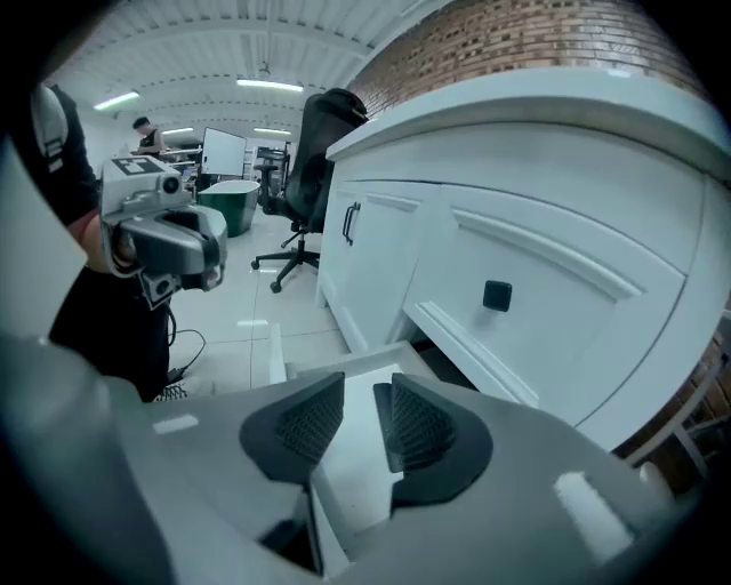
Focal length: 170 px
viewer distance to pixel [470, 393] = 7.2 centimetres
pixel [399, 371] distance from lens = 34.8 centimetres
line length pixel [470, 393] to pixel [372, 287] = 34.6 centimetres
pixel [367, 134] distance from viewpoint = 32.3 centimetres
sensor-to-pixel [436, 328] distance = 23.7 centimetres
